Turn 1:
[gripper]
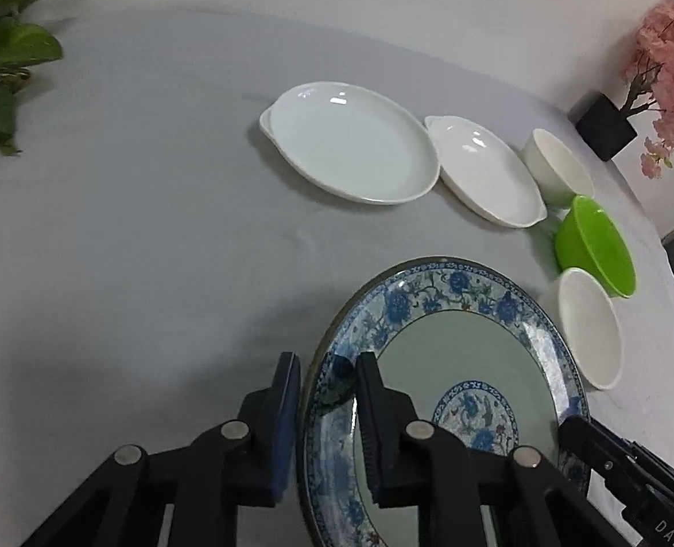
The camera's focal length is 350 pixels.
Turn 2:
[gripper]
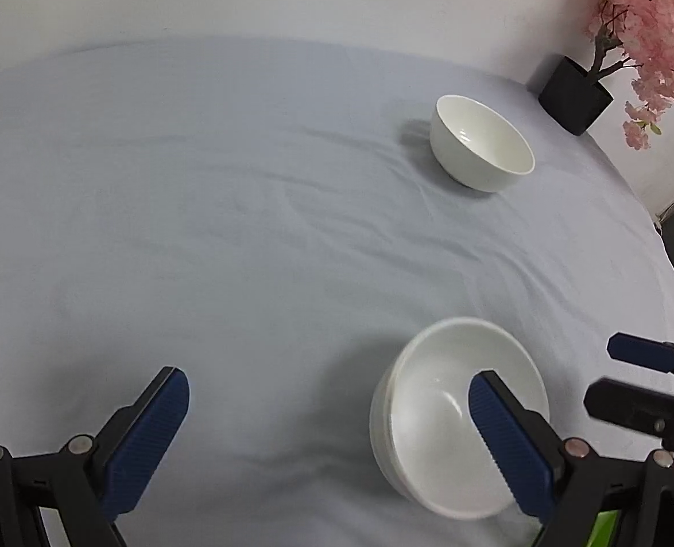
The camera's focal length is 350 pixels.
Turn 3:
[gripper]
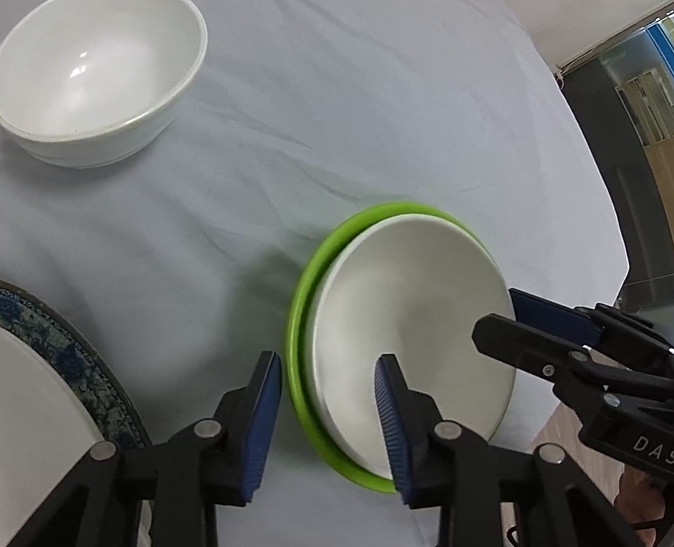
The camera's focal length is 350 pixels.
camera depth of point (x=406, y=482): 68 millimetres.
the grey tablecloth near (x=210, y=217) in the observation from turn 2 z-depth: 219 millimetres.
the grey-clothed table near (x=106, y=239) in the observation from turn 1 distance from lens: 190 millimetres.
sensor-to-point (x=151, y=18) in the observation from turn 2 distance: 296 millimetres.
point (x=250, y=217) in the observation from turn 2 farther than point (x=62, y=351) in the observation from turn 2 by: 78 millimetres.
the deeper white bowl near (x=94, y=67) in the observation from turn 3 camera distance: 132 millimetres.
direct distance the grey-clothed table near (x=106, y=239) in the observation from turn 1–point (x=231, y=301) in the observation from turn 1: 94 millimetres.
